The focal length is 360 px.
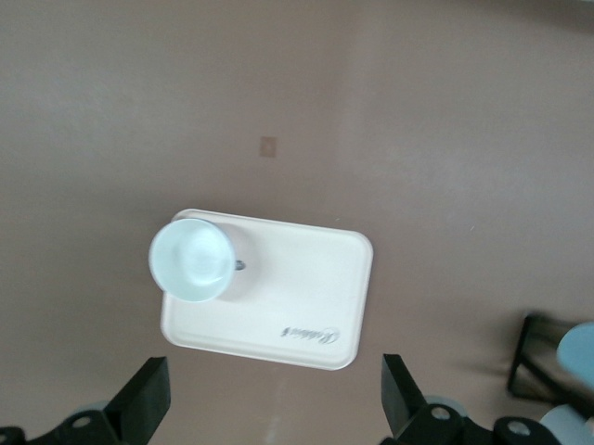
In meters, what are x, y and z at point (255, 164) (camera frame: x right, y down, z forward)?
(-0.065, -0.092, 0.532)

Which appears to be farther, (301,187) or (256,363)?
(256,363)

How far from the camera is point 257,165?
20.95 inches

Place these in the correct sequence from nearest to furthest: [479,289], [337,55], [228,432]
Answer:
[337,55]
[479,289]
[228,432]

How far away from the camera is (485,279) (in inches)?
21.22

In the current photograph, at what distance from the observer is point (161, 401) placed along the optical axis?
142mm

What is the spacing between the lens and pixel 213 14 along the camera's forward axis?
50.8 centimetres

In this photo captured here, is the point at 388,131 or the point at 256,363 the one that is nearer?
the point at 388,131

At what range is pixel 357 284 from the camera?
1.790 feet

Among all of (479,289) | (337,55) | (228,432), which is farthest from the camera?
(228,432)

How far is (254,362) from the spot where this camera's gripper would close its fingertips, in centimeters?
43.8

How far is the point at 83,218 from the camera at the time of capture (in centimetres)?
55.4

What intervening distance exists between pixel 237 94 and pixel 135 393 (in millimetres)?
473

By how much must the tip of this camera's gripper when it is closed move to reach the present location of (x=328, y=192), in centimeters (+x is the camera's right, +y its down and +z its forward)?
(5.2, -11.3, 36.8)

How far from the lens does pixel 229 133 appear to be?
528 millimetres

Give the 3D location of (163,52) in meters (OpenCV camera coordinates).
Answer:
(-0.198, -0.253, 0.518)

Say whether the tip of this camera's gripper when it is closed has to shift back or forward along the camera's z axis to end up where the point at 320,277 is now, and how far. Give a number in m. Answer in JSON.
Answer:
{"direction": "forward", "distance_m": 0.383}

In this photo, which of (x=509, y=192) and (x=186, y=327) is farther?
(x=186, y=327)

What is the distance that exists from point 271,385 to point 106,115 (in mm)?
488

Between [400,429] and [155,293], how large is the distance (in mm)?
519

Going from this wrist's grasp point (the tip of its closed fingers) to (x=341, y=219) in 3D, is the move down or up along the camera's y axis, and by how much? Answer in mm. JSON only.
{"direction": "up", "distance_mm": 73}

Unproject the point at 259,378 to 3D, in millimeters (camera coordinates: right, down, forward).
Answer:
(-65, 244, 573)

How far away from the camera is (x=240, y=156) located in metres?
0.531

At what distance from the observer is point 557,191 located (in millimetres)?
518

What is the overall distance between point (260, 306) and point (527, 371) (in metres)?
0.422

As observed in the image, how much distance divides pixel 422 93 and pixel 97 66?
47.4 centimetres

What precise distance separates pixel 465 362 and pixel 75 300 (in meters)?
0.624
